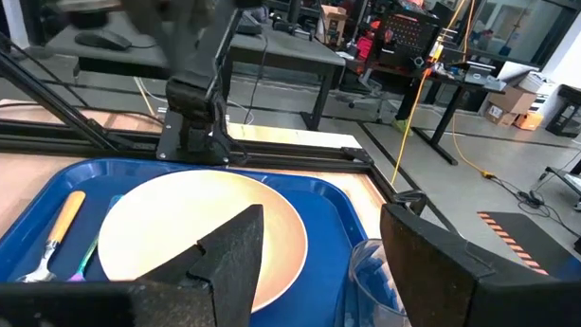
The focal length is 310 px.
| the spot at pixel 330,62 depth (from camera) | 937 millimeters |
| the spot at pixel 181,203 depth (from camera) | 450 millimeters |
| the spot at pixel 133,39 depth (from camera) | 843 millimeters |
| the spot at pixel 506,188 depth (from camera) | 2719 millimeters |
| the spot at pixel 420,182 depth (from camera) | 2458 millimeters |
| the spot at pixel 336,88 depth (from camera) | 3930 millimeters |
